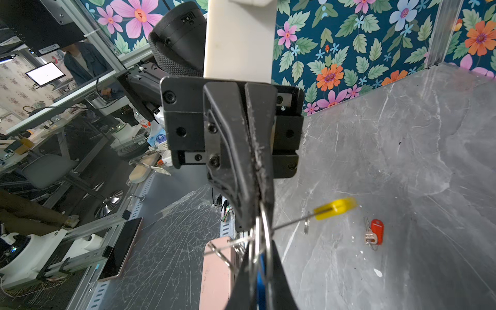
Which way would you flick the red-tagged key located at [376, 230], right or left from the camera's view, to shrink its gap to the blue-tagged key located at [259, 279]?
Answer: left
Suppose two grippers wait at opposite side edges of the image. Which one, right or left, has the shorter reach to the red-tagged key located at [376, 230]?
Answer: right
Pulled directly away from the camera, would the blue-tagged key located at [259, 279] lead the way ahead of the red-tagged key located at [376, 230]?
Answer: no
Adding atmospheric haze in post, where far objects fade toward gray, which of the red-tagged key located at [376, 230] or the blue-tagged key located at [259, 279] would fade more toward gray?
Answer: the red-tagged key
